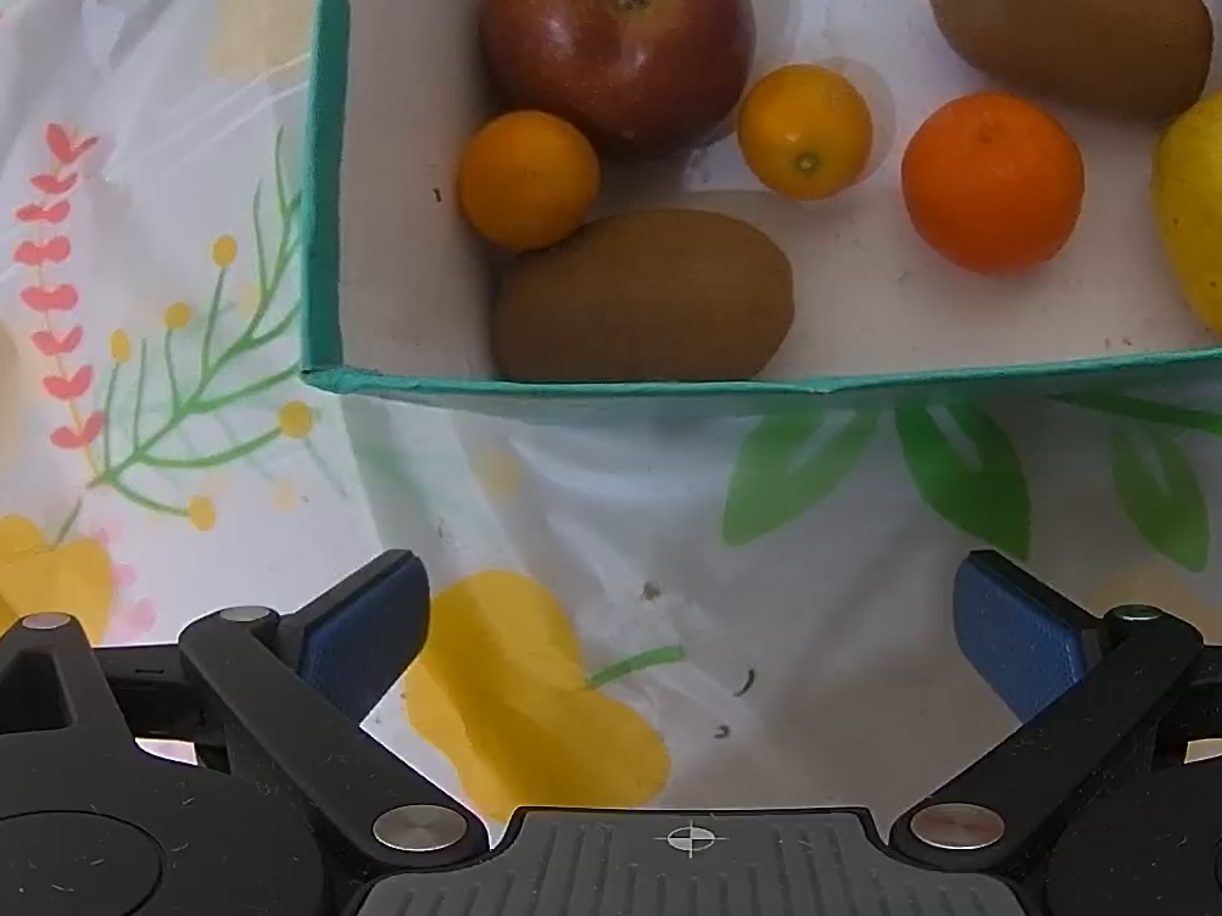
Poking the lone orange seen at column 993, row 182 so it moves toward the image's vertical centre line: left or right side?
right
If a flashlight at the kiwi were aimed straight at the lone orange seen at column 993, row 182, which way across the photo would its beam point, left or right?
right
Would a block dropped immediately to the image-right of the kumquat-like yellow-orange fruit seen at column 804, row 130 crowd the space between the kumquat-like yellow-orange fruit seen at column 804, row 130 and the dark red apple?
no
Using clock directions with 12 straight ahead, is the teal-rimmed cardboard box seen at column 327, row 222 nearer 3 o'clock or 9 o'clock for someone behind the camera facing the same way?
9 o'clock
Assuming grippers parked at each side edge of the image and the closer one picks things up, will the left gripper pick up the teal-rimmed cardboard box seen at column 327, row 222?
yes
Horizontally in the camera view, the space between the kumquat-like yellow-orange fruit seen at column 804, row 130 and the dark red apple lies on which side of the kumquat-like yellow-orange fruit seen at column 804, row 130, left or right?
left
